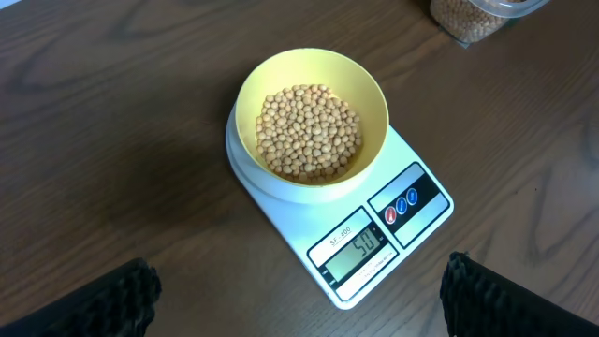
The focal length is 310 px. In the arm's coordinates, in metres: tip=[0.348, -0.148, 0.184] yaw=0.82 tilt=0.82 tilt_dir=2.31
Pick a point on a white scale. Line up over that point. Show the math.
White scale: at (352, 235)
Spot straight below the gripper: (281, 281)
Error right in the picture ≈ 0.061 m
Error up in the picture ≈ 0.039 m
Picture right, in the arm's axes = (cos(yaw), sin(yaw)) = (cos(0.82), sin(0.82)) = (0.682, 0.731)
Picture up, in the arm's axes = (-sin(yaw), cos(yaw)) = (-0.731, 0.682)
Move = error right × picture right + error up × picture up = 0.061 × (0.682, 0.731) + 0.039 × (-0.731, 0.682) = (0.013, 0.071) m
Target = tip + move = (0.348, -0.148) + (0.013, 0.071) = (0.361, -0.077) m
Length of the move = √(0.013² + 0.071²) = 0.072 m
Lined up to begin with (within 0.02 m)? 0.072 ≥ 0.02, so no
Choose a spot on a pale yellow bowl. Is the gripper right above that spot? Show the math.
Pale yellow bowl: at (309, 65)
Spot straight below the gripper: (281, 281)
Error right in the picture ≈ 0.017 m
Error up in the picture ≈ 0.177 m
Picture right, in the arm's axes = (cos(yaw), sin(yaw)) = (cos(0.82), sin(0.82)) = (0.682, 0.731)
Picture up, in the arm's axes = (-sin(yaw), cos(yaw)) = (-0.731, 0.682)
Move = error right × picture right + error up × picture up = 0.017 × (0.682, 0.731) + 0.177 × (-0.731, 0.682) = (-0.118, 0.133) m
Target = tip + move = (0.348, -0.148) + (-0.118, 0.133) = (0.230, -0.015) m
Length of the move = √((-0.118)² + 0.133²) = 0.178 m
Lined up (within 0.02 m)? 0.178 ≥ 0.02, so no
